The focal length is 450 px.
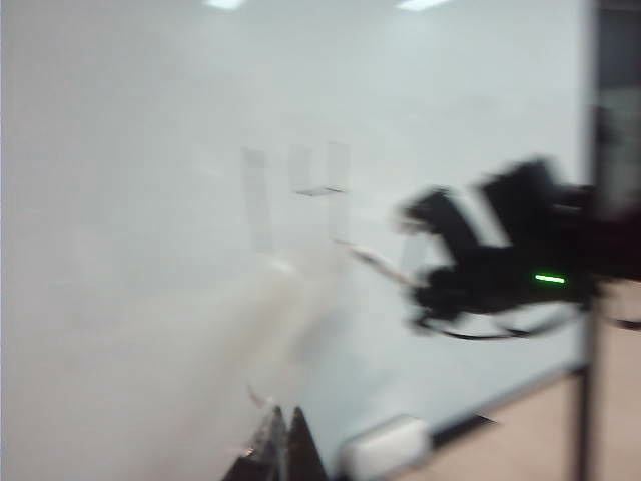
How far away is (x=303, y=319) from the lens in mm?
580

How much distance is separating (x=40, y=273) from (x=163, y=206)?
128mm

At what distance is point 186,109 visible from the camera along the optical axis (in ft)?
1.52

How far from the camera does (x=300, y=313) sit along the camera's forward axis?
576 mm

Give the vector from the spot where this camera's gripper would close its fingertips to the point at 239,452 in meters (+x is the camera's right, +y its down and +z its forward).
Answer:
(-0.103, 0.226, 0.477)

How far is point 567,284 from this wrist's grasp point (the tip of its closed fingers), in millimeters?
310

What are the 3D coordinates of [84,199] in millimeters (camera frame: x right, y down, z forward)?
(-234, -40, 437)

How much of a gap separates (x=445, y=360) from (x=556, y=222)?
1.407ft

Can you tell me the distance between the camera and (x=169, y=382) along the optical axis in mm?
514

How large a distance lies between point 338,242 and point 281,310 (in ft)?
0.36

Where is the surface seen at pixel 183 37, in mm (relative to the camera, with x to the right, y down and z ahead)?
(-143, -201, 449)

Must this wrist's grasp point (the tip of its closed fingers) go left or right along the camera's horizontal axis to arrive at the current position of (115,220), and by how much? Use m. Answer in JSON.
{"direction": "left", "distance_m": 0.203}

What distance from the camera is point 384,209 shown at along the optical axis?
0.61m

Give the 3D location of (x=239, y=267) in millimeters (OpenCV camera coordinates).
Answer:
(-103, 29, 526)

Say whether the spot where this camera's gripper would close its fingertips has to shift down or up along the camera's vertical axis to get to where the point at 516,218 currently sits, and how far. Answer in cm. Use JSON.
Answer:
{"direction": "up", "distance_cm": 5.6}

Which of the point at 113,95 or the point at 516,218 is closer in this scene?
the point at 516,218

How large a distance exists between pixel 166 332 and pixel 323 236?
21.2 cm

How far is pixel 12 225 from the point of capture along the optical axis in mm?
414

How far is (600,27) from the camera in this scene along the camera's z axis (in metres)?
0.75

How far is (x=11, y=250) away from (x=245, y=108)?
10.34 inches

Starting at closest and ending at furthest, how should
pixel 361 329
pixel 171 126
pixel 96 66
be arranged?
pixel 96 66, pixel 171 126, pixel 361 329

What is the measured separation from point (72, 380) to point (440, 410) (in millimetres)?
527

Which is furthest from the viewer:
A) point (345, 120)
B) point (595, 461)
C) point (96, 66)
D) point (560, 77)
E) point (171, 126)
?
point (595, 461)

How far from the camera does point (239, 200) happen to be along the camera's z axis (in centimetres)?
51.0

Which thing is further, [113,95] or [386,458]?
[386,458]

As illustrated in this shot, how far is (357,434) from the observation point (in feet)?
2.15

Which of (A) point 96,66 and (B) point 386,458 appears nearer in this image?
(A) point 96,66
